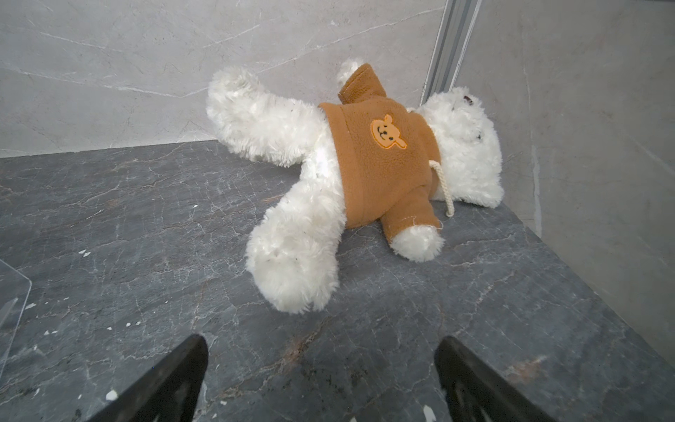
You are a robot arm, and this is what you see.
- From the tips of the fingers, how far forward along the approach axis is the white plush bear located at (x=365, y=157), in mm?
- 142 millimeters
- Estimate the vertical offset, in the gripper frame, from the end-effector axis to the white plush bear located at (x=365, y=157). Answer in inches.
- up: 1.4 inches
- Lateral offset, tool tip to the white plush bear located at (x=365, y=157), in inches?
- right: 1.3 inches
